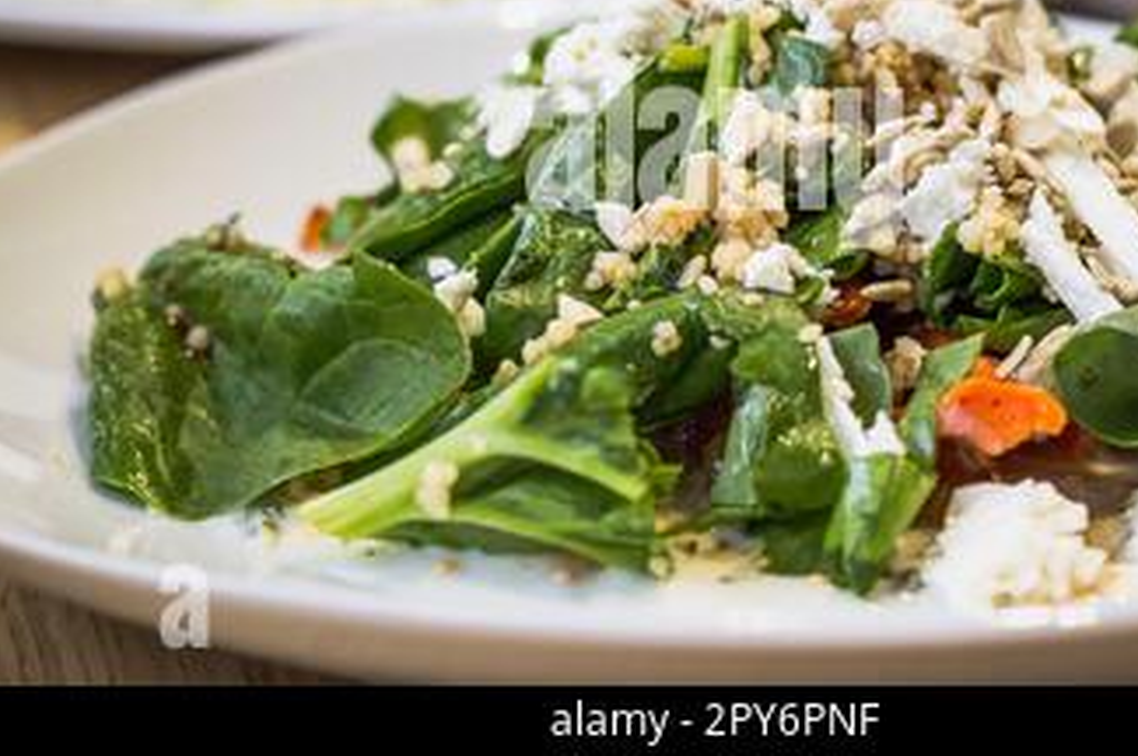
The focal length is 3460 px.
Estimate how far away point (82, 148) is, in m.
0.588
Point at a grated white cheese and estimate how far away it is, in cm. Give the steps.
Location: (1013, 547)
Edge pixels: (933, 554), (1101, 551)
Span in pixels = √((1101 - 933)² + (554 - 551)²) = 168 px
Actual span ≈ 2.1 cm
Distance = focal length · actual span / span in pixels = 3460 · 2.1 / 168 = 43.2 cm
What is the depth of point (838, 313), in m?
0.474
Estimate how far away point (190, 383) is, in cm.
49.9
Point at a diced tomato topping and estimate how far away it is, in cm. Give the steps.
Location: (999, 411)
Edge pixels: (940, 404), (1066, 418)
Span in pixels = √((1066 - 940)² + (418 - 404)²) = 127 px
Actual span ≈ 1.7 cm
Distance = focal length · actual span / span in pixels = 3460 · 1.7 / 127 = 46.3 cm
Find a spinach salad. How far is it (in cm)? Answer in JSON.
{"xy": [803, 313], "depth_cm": 46.4}
